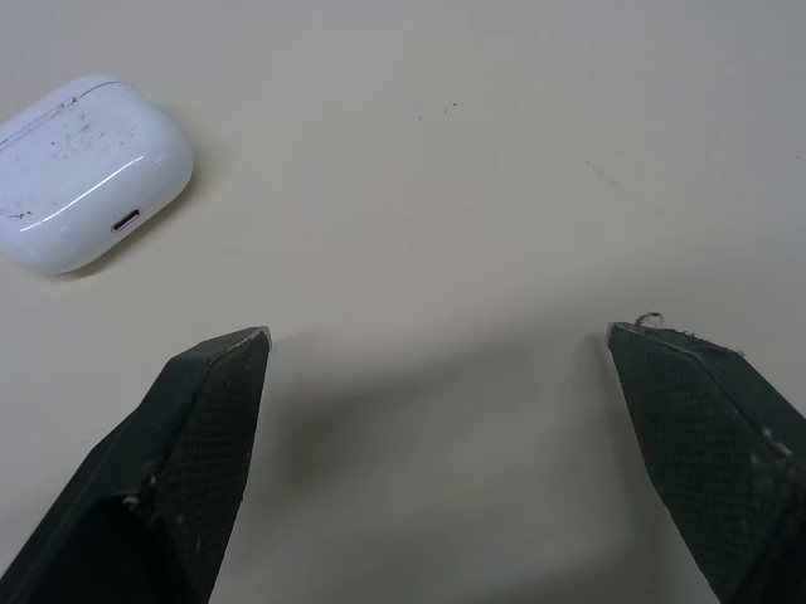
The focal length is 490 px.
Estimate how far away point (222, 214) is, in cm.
12.2
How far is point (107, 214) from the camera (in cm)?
11.2
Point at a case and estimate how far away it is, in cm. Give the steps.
Position in the image: (88, 171)
Edges: (30, 106), (125, 236)
Apparent span = √((125 − 30)² + (236 − 106)²) = 161 px
True span ≈ 3.9 cm
Distance from the camera = focal length × true span ÷ apparent span = 490 × 3.9 ÷ 161 = 11.9 cm
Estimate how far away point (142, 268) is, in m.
0.117
